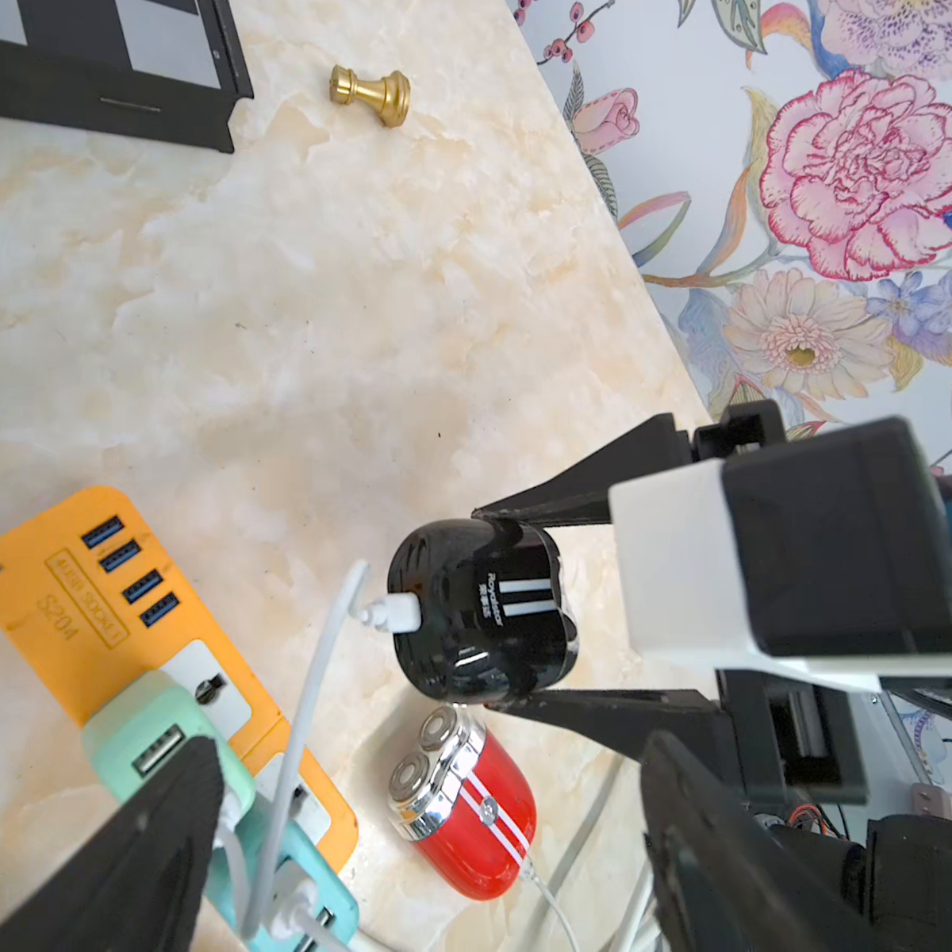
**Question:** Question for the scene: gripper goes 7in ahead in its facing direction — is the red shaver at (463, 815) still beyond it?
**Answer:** No

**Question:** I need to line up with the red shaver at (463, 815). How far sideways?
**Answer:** Right: 0.5in

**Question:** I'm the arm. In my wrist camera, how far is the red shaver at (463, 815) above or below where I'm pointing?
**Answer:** Down: 5.4in

